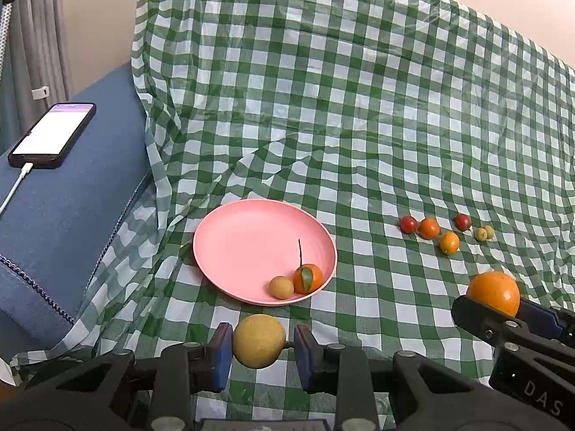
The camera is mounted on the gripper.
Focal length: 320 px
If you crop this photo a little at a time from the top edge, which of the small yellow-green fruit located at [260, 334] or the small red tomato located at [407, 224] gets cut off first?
the small red tomato
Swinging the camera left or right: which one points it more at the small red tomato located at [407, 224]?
right
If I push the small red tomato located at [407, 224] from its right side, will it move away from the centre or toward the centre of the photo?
toward the centre
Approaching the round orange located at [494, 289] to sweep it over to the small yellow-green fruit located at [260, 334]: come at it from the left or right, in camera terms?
right
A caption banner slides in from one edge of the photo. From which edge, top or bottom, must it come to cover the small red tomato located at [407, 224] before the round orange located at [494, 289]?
top
